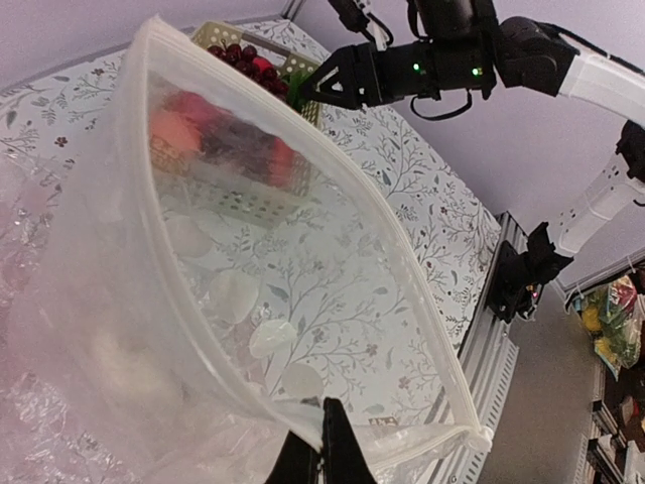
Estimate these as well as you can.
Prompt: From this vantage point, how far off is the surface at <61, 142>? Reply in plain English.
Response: Looking through the camera, the surface at <61, 142> is about 32.7 cm away.

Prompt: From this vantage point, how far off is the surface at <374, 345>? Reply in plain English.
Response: Looking through the camera, the surface at <374, 345> is about 37.1 cm away.

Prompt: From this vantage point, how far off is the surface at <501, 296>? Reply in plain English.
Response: Looking through the camera, the surface at <501, 296> is about 56.3 cm away.

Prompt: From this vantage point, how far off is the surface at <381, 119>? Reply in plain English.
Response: Looking through the camera, the surface at <381, 119> is about 66.2 cm away.

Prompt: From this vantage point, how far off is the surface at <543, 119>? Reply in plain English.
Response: Looking through the camera, the surface at <543, 119> is about 58.4 cm away.

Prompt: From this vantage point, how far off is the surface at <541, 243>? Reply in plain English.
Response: Looking through the camera, the surface at <541, 243> is about 50.7 cm away.

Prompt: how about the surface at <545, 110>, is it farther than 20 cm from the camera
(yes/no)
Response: Yes

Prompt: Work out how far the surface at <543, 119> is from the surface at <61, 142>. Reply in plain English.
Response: In the real scene, the surface at <543, 119> and the surface at <61, 142> are separated by 83.2 cm, point to point.

